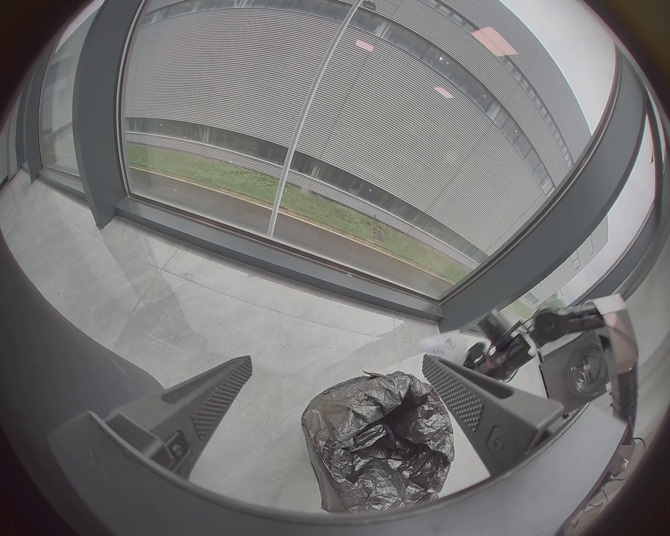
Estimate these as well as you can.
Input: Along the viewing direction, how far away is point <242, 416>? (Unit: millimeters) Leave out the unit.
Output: 294
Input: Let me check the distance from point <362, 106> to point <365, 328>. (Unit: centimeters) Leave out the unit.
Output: 60.1
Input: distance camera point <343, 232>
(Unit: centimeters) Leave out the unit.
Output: 55.2
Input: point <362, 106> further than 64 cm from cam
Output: No
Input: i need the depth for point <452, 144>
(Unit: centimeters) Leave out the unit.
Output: 33.4
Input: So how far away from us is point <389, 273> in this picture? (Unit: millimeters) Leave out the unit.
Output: 665
